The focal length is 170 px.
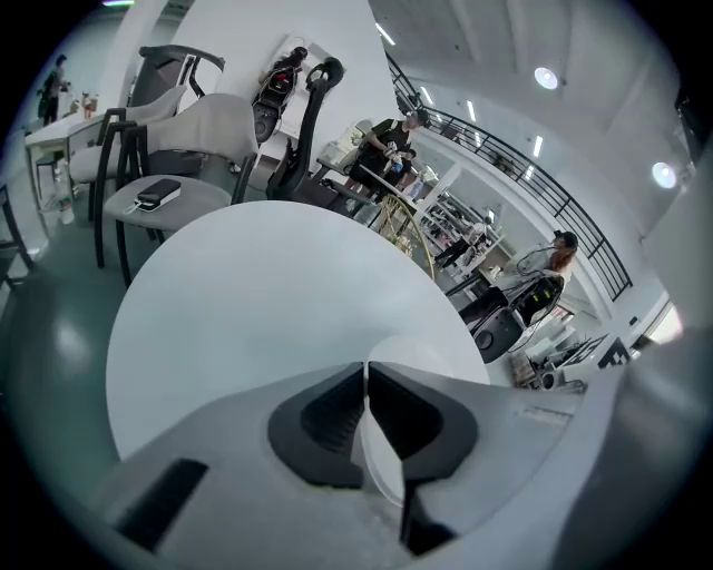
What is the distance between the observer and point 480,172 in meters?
3.232

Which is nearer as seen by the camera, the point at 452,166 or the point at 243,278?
the point at 243,278

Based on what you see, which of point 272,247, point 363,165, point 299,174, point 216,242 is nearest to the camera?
point 216,242

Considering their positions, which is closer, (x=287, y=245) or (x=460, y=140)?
(x=287, y=245)

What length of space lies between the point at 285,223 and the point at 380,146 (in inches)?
73.78

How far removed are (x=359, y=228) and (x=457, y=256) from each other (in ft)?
12.734

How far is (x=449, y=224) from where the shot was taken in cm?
404.2

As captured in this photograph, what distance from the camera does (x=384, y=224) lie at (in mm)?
816

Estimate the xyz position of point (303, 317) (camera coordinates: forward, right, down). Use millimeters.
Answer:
(171, -62, 39)

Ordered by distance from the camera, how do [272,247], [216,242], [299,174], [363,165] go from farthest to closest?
[363,165], [299,174], [272,247], [216,242]

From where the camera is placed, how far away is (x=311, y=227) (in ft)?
0.813

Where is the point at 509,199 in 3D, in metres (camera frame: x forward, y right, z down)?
(2.945, 3.436, -1.893)

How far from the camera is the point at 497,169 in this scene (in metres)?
2.917

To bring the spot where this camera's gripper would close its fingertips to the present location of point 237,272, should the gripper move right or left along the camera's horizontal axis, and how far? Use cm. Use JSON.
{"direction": "left", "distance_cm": 13.2}

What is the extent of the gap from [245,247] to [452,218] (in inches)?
187.58

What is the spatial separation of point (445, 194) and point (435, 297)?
4964mm

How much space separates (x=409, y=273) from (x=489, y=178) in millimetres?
4775

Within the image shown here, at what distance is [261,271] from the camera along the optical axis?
0.164 meters

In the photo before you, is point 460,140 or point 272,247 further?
point 460,140

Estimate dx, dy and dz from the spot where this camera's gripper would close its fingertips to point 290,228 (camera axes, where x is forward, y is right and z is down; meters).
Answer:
(0.108, -0.108, -0.126)

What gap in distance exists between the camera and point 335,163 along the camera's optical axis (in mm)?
2557

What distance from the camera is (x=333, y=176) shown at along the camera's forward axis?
276.1 centimetres

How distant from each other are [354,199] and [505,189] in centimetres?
438.5

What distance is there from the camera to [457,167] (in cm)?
354.8

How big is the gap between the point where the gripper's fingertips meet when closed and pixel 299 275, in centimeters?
13.3

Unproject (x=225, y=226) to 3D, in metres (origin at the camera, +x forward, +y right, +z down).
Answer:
(0.152, -0.151, -0.060)
